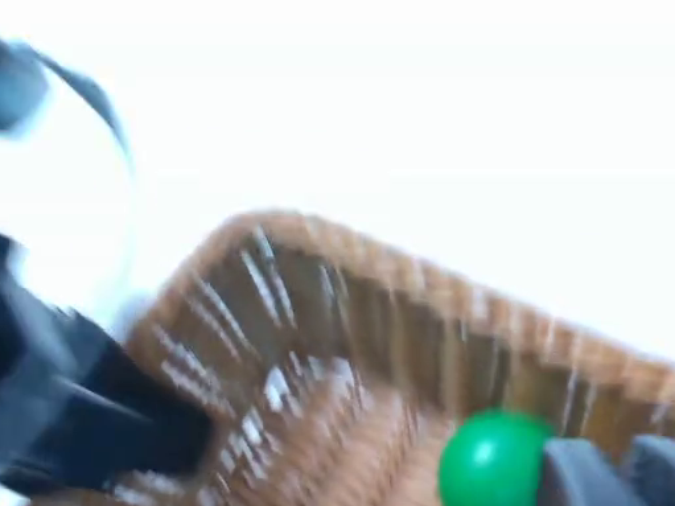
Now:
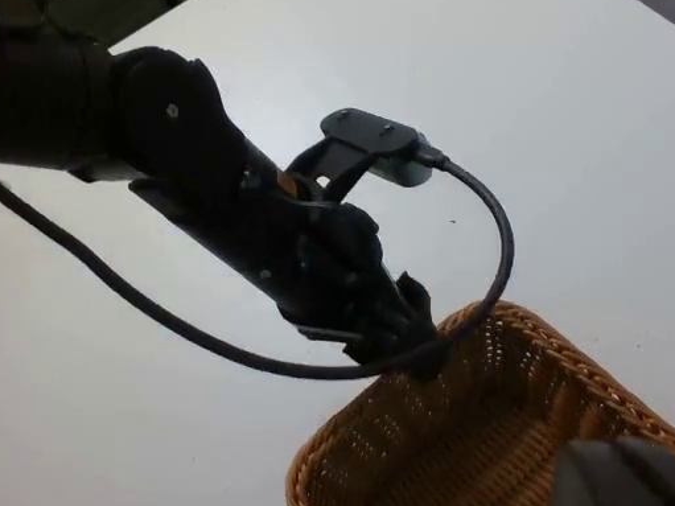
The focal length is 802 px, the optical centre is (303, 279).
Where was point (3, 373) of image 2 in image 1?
out of view
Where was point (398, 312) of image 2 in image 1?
moved
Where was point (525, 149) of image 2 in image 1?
out of view
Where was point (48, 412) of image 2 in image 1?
out of view
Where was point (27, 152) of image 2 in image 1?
moved
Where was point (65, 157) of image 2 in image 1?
moved
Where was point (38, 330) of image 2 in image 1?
out of view
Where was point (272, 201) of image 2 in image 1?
moved
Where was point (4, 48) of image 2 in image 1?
moved
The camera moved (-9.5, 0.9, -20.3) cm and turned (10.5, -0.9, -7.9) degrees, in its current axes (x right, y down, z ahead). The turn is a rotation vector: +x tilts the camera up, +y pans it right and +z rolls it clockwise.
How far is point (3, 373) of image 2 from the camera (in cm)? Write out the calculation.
In image 1: out of view, so can't triangulate
Depth by eye ≈ 64.3 cm
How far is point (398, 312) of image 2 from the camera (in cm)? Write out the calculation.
In image 1: it moved, so can't triangulate
Depth by eye ≈ 41.6 cm
